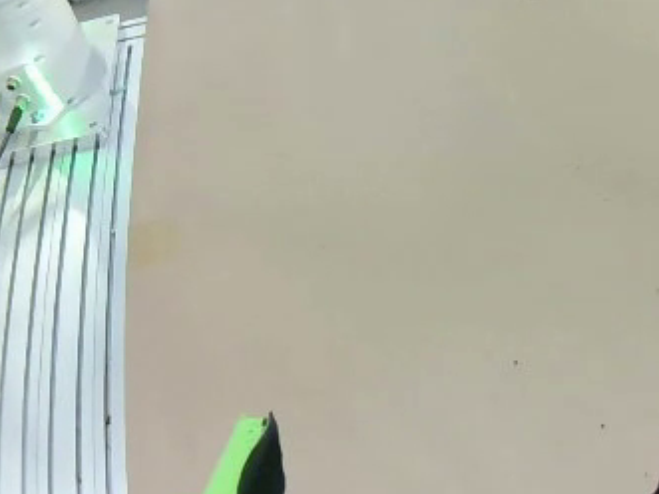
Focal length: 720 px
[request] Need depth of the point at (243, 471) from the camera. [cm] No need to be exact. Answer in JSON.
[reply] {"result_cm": 11}
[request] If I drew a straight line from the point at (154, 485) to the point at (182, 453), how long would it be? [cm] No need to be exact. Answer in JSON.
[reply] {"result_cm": 3}
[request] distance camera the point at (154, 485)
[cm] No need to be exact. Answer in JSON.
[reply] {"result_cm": 46}
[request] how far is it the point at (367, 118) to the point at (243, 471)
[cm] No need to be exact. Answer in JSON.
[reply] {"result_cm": 53}
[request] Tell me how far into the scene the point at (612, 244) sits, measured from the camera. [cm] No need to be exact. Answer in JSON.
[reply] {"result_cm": 51}
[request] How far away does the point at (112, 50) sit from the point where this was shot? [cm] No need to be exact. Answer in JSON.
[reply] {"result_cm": 95}
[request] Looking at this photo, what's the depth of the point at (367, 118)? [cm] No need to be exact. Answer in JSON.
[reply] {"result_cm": 62}
